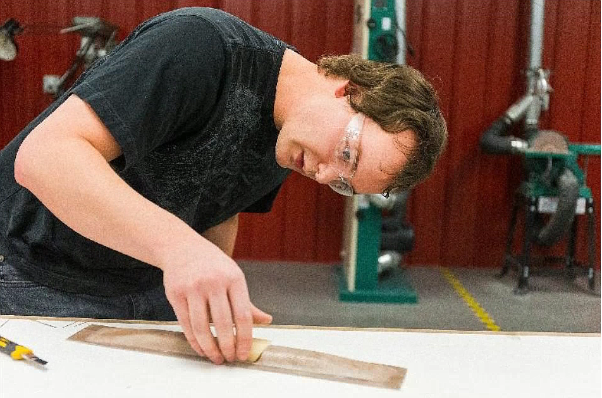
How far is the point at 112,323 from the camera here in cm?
104

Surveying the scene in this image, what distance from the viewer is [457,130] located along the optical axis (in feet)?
13.5

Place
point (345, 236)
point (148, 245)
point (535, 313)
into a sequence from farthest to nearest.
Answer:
point (345, 236), point (535, 313), point (148, 245)

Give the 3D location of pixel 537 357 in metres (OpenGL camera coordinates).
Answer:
(0.42, -0.28, -1.01)

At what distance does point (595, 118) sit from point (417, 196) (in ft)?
4.65

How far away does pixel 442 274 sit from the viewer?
403 centimetres

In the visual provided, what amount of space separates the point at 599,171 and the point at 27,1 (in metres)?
4.23

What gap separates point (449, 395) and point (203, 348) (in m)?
0.37

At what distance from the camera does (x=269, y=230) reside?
4168mm

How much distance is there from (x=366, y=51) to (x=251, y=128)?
2328 millimetres

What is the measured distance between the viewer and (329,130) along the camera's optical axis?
1.01 m

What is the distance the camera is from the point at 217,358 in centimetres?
89

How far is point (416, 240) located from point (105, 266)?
10.7 ft

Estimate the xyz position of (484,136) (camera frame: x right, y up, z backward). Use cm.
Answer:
(125, 42, -388)

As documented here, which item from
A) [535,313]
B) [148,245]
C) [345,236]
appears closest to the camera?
[148,245]

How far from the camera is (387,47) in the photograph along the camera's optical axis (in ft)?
10.8

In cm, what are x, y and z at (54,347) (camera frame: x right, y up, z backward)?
(-40, -24, -93)

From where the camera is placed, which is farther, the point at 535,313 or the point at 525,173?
the point at 525,173

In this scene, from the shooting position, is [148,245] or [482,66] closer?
[148,245]

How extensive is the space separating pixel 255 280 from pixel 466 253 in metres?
1.62

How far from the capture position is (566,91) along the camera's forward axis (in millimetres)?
4113

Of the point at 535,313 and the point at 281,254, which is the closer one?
the point at 535,313

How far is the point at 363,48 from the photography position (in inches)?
130
